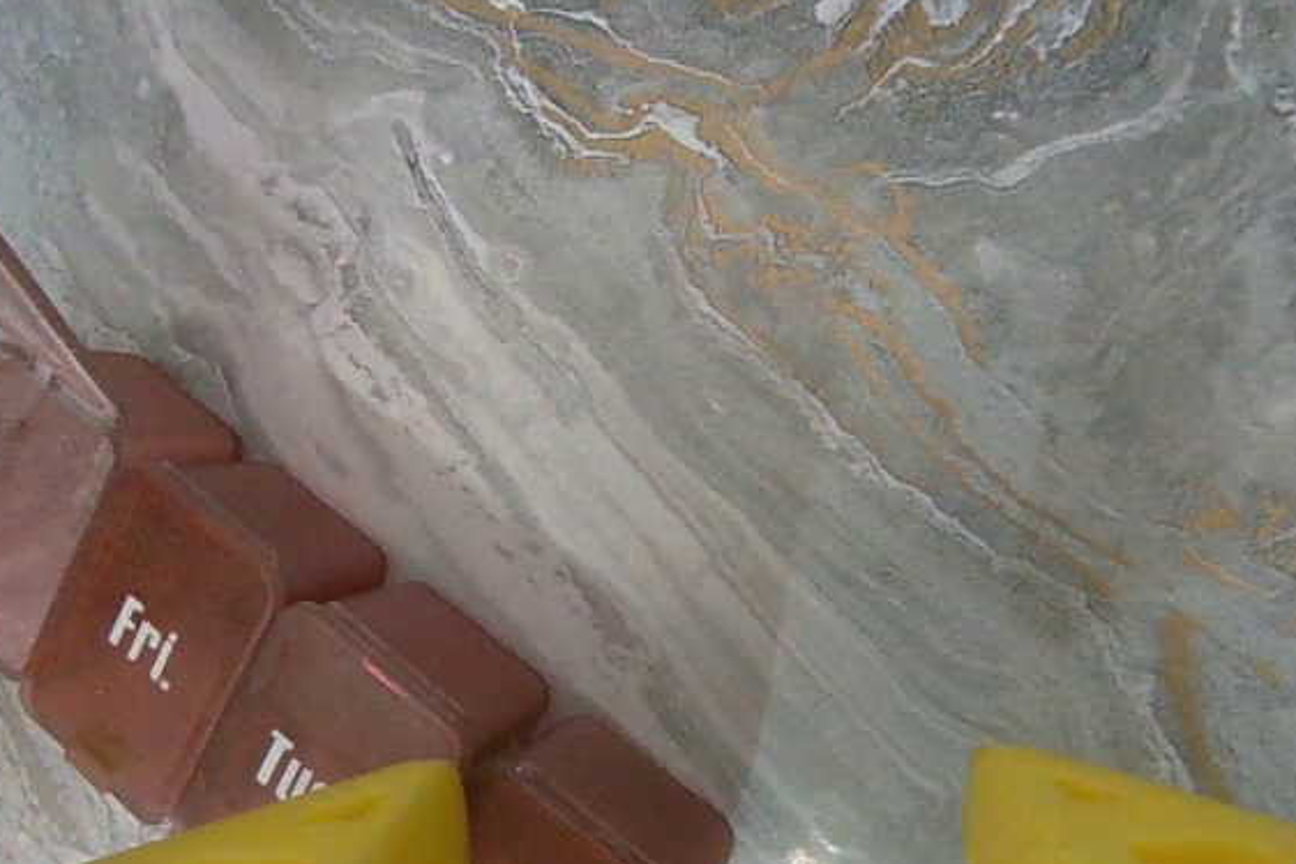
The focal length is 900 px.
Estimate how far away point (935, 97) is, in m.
0.098
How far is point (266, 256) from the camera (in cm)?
12.6
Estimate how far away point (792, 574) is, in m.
0.106
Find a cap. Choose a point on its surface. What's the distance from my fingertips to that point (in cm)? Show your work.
Where the fingertips would meet: at (716, 795), depth ≈ 9.3 cm
Cap: at (192, 556), depth ≈ 10.4 cm
Forward = object depth - fingertip depth = 10.4 - 9.3 = 1.1 cm
Right of the fingertips ≈ -6.1 cm
Down from the fingertips ≈ -2.4 cm
Total distance = √(forward² + right² + down²) = √(1.1² + (-6.1)² + (-2.4)²) = 6.6 cm
